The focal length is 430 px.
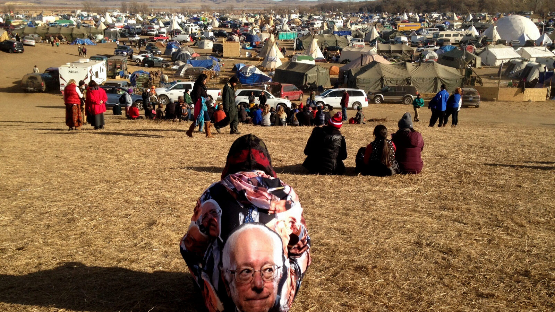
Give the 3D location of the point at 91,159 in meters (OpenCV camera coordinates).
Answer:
(-3.59, 0.06, 8.30)

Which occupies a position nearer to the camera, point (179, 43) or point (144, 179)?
point (144, 179)

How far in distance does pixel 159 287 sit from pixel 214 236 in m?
1.43

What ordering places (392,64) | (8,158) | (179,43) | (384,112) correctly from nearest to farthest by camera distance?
(8,158)
(384,112)
(392,64)
(179,43)

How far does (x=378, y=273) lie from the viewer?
409 cm

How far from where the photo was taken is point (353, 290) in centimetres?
380

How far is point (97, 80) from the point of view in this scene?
28.5 meters

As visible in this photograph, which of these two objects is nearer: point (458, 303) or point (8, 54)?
point (458, 303)

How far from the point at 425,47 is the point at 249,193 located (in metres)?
61.4

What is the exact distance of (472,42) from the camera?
215ft

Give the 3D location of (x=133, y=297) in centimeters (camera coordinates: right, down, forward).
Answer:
(-121, 118, 361)

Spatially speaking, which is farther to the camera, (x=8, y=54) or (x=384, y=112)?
(x=8, y=54)

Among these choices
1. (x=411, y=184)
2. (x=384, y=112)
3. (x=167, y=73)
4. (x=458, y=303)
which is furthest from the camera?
(x=167, y=73)

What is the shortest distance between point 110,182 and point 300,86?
28670 millimetres

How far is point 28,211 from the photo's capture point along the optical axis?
5.47 m

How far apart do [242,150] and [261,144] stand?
7.1 inches

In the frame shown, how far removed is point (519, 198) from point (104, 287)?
5514mm

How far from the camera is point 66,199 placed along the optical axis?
233 inches

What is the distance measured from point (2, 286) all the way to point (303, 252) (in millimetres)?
2723

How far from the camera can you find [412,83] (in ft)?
101

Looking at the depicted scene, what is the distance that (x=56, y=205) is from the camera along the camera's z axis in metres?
5.71

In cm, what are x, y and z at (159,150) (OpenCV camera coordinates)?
(-254, -12, 926)

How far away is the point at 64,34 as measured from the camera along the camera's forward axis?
67.5m
